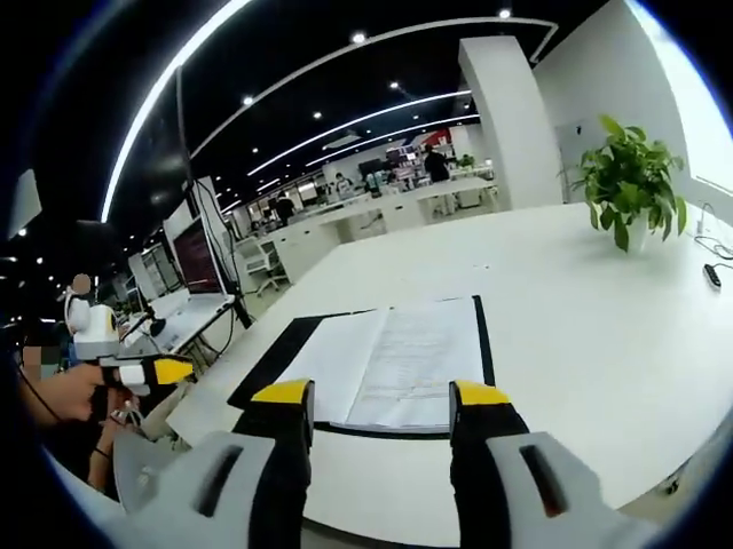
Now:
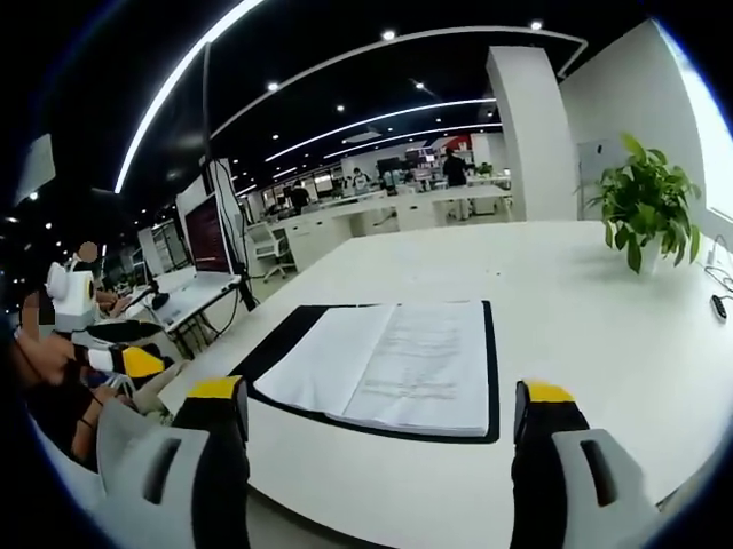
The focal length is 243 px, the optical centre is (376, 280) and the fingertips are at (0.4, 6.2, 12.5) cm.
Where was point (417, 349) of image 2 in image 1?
[413, 350]
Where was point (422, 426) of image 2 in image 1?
[423, 425]
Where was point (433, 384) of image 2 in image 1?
[431, 384]
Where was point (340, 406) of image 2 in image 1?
[343, 414]
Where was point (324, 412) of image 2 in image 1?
[328, 421]
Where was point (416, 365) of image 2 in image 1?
[413, 366]
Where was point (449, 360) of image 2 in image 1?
[445, 358]
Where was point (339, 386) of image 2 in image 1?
[340, 394]
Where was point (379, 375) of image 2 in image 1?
[378, 380]
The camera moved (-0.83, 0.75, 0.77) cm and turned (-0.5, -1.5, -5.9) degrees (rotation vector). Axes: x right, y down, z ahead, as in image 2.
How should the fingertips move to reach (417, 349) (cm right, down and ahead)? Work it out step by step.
Match in image 1: (413, 350)
Lens distortion: small
With the camera's turn undone = (413, 350) rotated by (0.5, 1.5, 5.9) degrees = (412, 352)
Shift in x = 412 - 417 = -5 px, too small to triangulate
Depth ≈ 37.6 cm
Right of the camera ≈ 6.6 cm
Down from the camera ≈ 11.1 cm
From the fingertips = (right, down, depth) - fingertips = (6.6, 11.1, 37.6) - (0.4, 6.2, 12.5) = (6.2, 4.9, 25.1) cm
Between the fingers? no
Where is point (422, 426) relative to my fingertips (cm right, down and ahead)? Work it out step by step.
Match in image 1: (423, 425)
Lens distortion: too large to triangulate
Depth ≈ 24.2 cm
Right of the camera ≈ 5.3 cm
Down from the camera ≈ 17.0 cm
From the fingertips = (right, down, depth) - fingertips = (5.3, 17.0, 24.2) - (0.4, 6.2, 12.5) = (4.9, 10.8, 11.7) cm
Between the fingers? no
